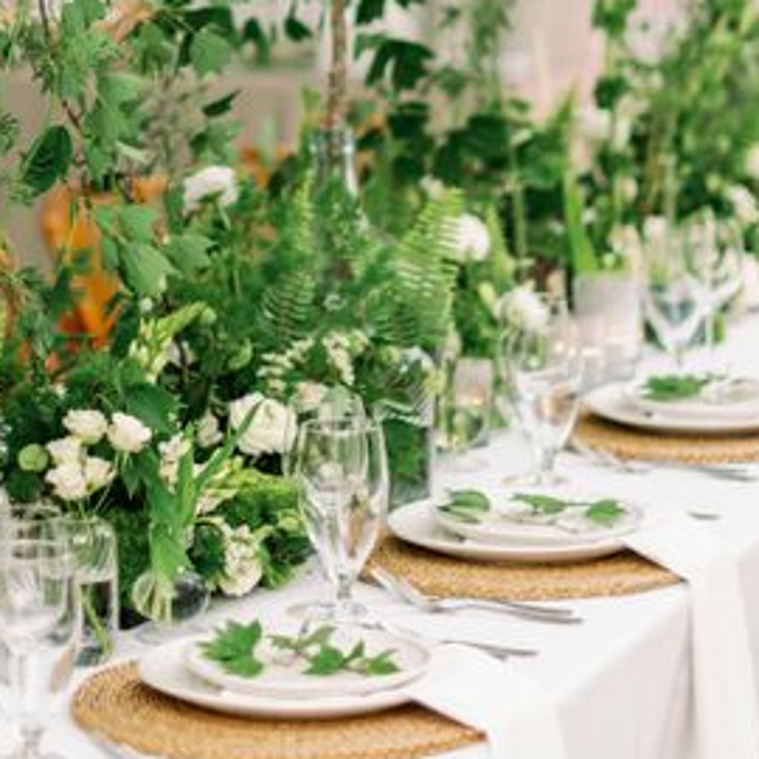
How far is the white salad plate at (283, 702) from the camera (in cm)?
193.7
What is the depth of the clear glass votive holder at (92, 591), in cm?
207.8
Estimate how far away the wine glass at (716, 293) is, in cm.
307.0
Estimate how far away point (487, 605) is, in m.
2.246
